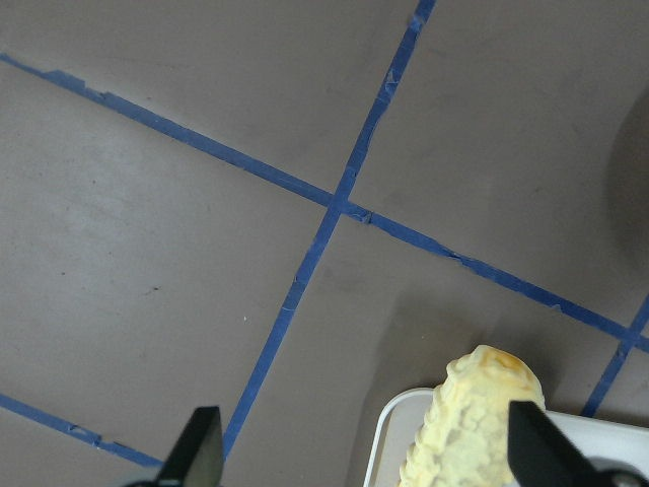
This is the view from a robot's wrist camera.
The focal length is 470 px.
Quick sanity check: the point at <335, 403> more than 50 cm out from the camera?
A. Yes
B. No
B
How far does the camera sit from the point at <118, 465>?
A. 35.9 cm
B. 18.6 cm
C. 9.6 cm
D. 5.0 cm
A
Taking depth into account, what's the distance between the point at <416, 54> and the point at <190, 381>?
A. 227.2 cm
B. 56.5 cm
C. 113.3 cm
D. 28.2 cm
D
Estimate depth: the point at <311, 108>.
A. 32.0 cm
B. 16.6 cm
A
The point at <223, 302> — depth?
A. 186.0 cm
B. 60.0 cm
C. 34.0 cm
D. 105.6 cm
C
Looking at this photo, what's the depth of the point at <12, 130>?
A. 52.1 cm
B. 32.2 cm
B
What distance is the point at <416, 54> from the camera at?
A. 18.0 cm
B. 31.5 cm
B
